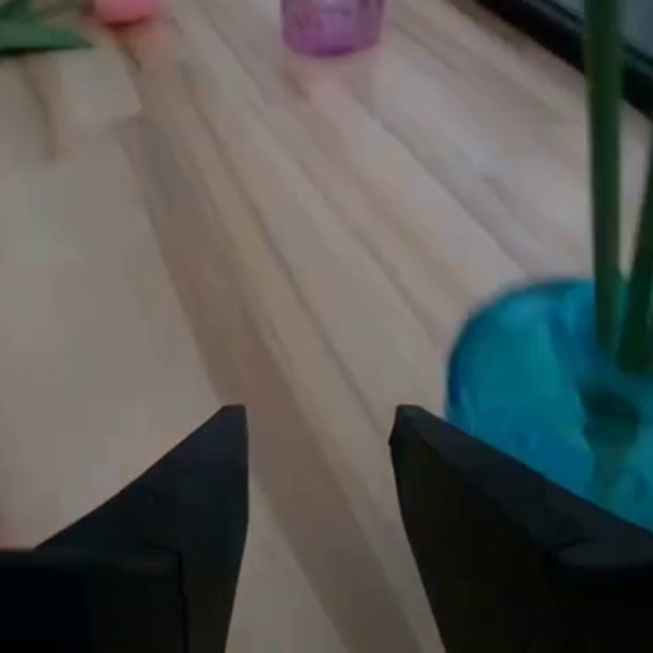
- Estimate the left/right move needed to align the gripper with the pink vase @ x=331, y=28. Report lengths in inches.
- 1.1 inches right.
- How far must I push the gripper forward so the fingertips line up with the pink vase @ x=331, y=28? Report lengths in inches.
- ~12.7 inches.
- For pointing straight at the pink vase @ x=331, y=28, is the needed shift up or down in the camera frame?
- Up.
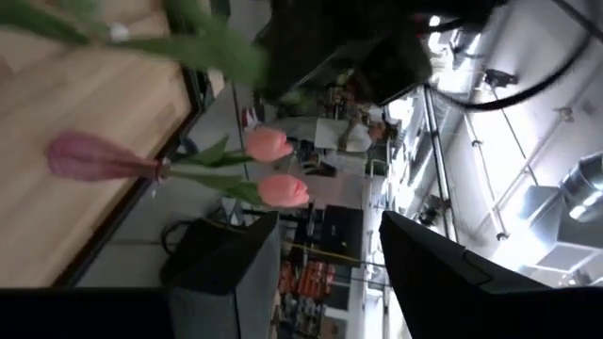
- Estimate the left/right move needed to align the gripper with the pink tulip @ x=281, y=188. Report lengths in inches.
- 1.4 inches left.
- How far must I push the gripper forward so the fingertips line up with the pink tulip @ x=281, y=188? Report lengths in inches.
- ~7.7 inches.
